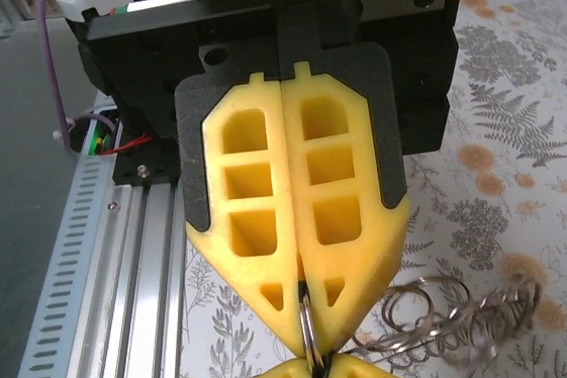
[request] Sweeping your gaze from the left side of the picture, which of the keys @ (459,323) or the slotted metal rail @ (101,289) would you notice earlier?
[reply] the slotted metal rail
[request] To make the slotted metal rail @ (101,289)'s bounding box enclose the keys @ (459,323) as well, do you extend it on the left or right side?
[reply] right
